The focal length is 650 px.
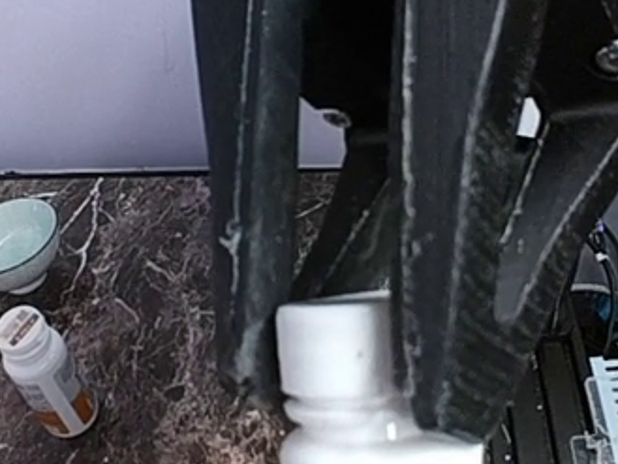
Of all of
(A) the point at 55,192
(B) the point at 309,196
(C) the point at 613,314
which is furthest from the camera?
(A) the point at 55,192

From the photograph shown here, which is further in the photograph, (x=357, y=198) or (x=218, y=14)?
(x=357, y=198)

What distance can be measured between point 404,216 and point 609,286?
514mm

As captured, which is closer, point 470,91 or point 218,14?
point 470,91

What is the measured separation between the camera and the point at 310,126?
0.718 metres

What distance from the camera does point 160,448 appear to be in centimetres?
46.3

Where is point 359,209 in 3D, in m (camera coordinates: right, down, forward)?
(0.009, -0.004, 0.117)

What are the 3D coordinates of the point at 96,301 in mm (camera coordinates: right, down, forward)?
(-200, 67, 585)

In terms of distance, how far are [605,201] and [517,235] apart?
17 mm

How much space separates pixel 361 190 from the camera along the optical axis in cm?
12.1

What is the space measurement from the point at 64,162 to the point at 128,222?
23.0 cm

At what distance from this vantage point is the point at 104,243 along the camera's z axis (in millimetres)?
647

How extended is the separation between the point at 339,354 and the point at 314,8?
61mm

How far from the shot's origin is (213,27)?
100 mm

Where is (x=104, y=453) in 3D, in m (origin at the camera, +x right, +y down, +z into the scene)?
(-0.158, 0.170, 0.460)

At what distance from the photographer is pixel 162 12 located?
0.679 meters

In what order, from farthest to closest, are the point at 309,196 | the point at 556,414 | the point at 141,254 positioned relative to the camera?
the point at 309,196 → the point at 141,254 → the point at 556,414

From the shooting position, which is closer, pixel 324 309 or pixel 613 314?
pixel 324 309

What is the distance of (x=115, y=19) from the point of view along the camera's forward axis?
691mm

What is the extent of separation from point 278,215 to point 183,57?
0.665 meters

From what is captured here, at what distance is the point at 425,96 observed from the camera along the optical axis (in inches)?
2.83

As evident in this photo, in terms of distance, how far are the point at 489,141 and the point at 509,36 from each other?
0.012 metres

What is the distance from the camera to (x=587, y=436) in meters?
0.423
